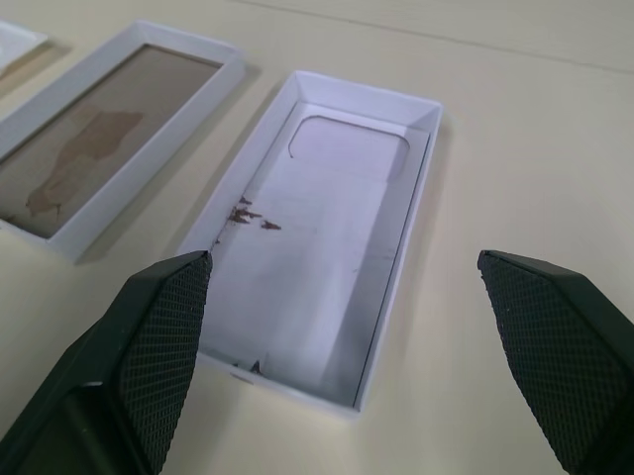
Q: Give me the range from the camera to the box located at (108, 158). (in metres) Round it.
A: Maybe 0.23 metres.
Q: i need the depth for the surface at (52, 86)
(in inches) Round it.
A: 10 inches, roughly.
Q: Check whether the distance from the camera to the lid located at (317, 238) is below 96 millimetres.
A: no
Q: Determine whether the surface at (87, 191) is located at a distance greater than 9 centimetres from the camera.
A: yes
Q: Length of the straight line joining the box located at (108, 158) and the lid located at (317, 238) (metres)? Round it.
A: Close to 0.13 metres.
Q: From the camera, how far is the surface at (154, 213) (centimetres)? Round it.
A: Estimated at 21 centimetres.
